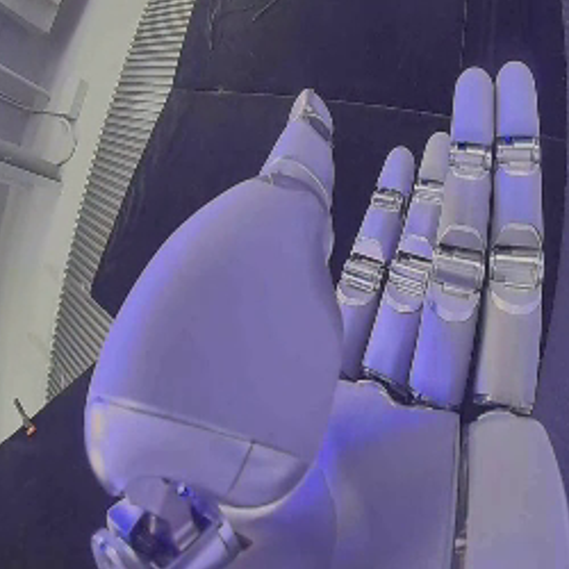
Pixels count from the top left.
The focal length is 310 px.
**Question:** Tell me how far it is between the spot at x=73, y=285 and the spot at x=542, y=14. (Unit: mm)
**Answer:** 1873mm

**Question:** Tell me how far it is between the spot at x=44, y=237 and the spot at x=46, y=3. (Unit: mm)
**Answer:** 1133mm

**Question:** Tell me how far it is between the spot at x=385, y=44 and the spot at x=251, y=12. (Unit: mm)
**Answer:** 491mm

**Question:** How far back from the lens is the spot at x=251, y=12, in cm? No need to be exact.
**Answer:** 85cm

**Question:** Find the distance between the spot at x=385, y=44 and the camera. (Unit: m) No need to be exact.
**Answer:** 0.66m

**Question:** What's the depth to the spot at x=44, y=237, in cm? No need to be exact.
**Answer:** 139cm

